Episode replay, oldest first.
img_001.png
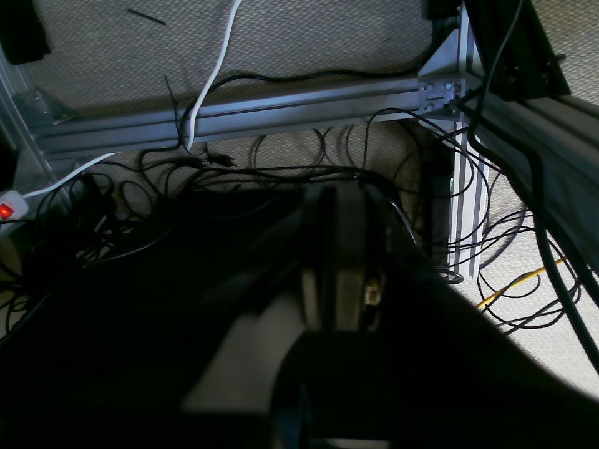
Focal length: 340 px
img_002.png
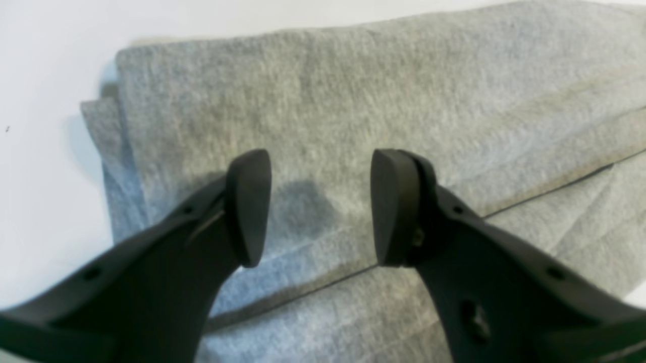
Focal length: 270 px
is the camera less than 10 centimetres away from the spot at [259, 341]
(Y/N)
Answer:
N
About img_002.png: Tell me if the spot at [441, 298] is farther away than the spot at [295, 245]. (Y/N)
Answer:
N
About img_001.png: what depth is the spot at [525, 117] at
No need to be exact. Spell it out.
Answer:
twenty-seven centimetres
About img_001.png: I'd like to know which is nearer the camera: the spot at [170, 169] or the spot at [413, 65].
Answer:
the spot at [413, 65]
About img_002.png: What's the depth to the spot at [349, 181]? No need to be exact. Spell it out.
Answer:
fourteen centimetres
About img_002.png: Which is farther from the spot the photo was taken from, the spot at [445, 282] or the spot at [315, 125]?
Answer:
the spot at [315, 125]
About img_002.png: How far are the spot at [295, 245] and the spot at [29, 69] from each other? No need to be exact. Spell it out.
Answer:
thirteen centimetres
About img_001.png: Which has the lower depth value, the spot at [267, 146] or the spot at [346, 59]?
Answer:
the spot at [346, 59]
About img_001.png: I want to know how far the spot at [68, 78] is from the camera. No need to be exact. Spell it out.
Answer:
seventy centimetres
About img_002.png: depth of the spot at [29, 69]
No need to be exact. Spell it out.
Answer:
eleven centimetres
